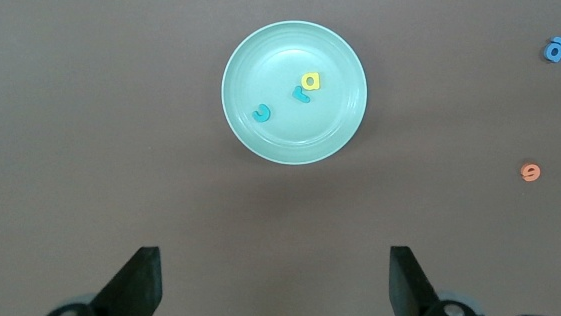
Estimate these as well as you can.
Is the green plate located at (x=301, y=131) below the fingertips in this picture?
no

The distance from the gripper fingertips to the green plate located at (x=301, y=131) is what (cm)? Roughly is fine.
roughly 39 centimeters

